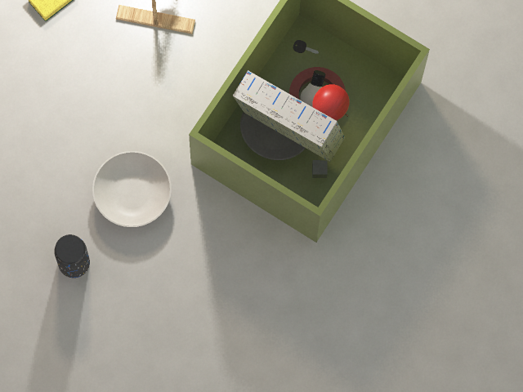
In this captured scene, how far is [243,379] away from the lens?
15.154ft

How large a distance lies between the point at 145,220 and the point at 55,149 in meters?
0.241

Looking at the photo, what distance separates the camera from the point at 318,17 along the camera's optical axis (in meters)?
4.752

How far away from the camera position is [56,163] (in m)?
4.725

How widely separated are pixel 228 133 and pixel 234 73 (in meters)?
0.225

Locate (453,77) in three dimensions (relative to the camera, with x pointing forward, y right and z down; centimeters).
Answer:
(478.0, 39.2, -24.1)

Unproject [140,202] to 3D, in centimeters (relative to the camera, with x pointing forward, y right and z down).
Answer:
(470.3, -24.2, 1.4)

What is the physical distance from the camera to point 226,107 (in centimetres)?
465.1

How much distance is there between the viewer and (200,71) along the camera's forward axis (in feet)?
15.675

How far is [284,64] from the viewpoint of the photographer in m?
4.780

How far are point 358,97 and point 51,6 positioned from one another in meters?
0.654

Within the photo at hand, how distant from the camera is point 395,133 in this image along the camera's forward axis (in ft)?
15.580

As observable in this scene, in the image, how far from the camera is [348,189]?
183.72 inches

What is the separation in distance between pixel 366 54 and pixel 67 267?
0.762 meters
